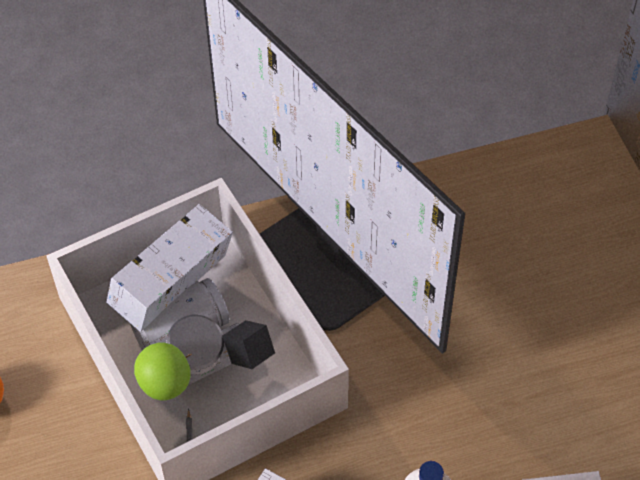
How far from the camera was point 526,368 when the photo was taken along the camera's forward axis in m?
2.071

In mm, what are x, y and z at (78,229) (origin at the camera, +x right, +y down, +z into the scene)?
(-587, -26, 3270)

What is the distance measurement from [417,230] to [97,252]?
0.551m

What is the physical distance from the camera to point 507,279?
7.100 feet

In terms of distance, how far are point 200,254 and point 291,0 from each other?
71.63 inches

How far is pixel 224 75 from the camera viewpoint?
2088 mm

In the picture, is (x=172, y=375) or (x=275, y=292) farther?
(x=275, y=292)

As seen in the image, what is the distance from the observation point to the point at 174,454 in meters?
1.861

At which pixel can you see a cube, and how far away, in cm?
(248, 344), 197.0 cm

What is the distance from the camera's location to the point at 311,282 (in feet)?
7.060

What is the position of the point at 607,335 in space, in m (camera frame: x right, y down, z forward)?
(0.450, 0.149, 2.103)

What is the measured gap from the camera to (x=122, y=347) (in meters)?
2.094

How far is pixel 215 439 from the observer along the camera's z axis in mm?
1883

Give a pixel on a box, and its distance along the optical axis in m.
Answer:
(169, 267), 1.998 m

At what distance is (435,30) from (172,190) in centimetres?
86.5

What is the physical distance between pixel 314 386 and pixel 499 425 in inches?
11.85

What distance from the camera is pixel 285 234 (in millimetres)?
2206

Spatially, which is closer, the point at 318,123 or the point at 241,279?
the point at 318,123

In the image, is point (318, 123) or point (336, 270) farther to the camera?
point (336, 270)
